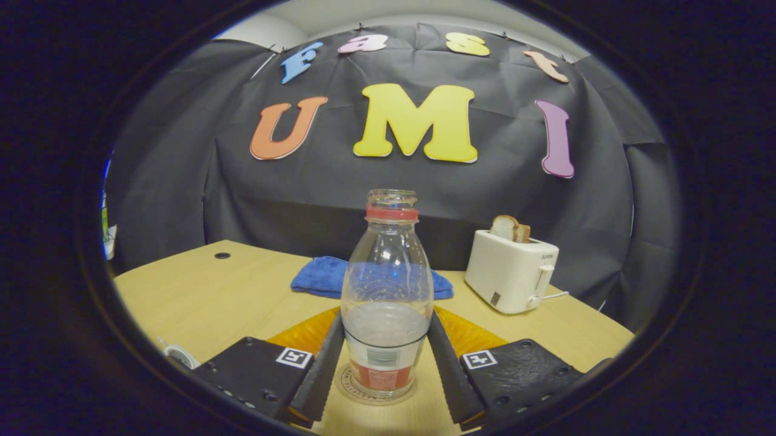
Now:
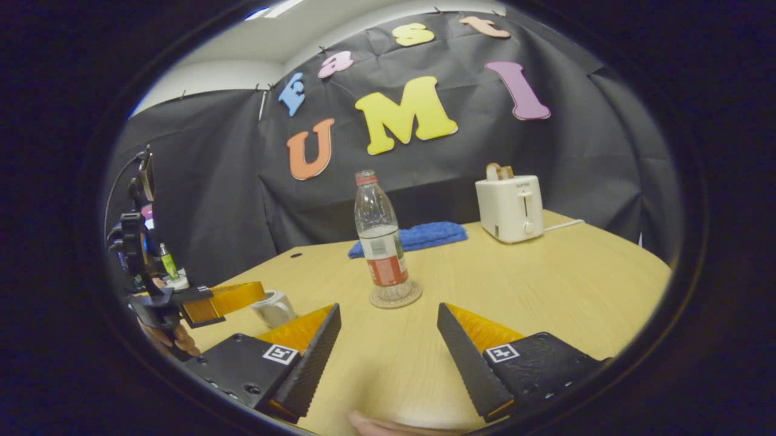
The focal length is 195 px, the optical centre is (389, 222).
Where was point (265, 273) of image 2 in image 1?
[187, 271]
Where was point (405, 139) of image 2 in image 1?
[407, 150]
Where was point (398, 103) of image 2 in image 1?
[416, 104]
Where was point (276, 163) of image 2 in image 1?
[240, 130]
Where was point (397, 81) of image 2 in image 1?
[426, 80]
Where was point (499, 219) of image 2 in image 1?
[506, 287]
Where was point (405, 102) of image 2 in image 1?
[426, 106]
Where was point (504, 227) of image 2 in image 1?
[508, 297]
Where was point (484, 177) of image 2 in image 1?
[487, 227]
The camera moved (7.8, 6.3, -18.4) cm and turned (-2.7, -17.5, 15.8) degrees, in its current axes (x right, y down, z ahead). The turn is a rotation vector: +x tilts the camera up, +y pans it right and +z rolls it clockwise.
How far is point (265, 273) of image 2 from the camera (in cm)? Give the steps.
In image 1: (187, 271)
Lens distortion: too large to triangulate
Depth ≈ 63.6 cm
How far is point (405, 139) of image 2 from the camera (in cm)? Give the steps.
In image 1: (407, 150)
Lens distortion: too large to triangulate
Depth ≈ 67.4 cm
